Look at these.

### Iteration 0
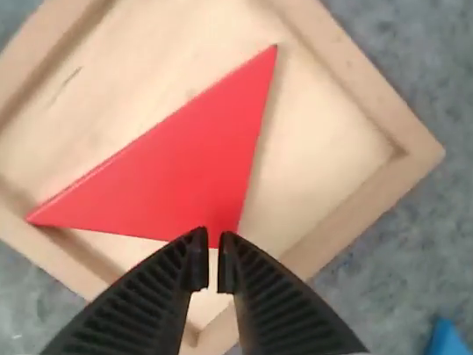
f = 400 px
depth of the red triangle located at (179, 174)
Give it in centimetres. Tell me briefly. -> Close to 13cm.
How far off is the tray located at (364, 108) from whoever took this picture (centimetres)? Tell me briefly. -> 14cm from the camera.

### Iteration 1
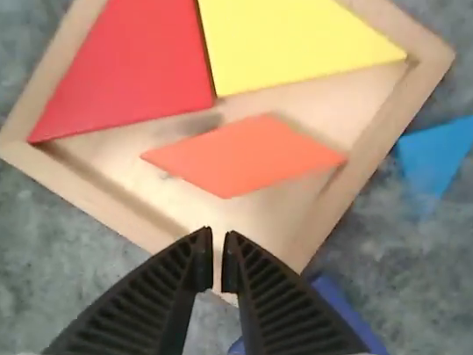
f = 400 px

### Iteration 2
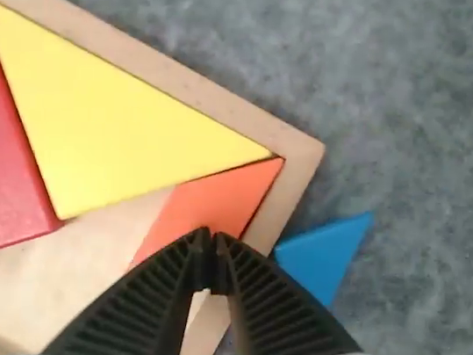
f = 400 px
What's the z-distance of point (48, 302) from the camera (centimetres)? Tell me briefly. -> 13cm or so.
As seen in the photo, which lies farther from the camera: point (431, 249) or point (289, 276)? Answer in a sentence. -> The farther one is point (431, 249).

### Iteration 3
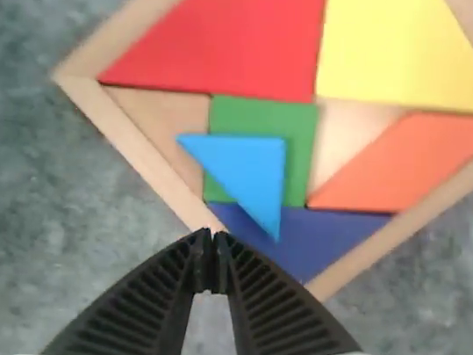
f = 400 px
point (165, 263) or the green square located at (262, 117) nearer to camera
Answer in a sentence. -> Point (165, 263) is nearer.
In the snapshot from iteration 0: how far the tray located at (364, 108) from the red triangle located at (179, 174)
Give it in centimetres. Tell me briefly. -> About 7cm apart.
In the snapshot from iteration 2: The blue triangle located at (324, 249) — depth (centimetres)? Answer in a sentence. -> That's 13cm.
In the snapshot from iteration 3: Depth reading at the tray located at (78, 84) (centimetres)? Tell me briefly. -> Estimated at 13cm.
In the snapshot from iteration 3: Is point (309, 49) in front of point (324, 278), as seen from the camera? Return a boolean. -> true
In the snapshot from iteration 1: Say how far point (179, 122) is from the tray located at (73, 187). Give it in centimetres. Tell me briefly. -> Approximately 5cm.
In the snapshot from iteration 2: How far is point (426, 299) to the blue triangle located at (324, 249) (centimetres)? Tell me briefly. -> Just about 5cm.
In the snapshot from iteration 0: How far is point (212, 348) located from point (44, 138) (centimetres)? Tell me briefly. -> Somewhere around 10cm.
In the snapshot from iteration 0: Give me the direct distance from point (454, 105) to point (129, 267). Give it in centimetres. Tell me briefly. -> About 13cm apart.
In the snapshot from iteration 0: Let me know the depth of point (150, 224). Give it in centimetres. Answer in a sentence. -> The camera is 14cm from point (150, 224).
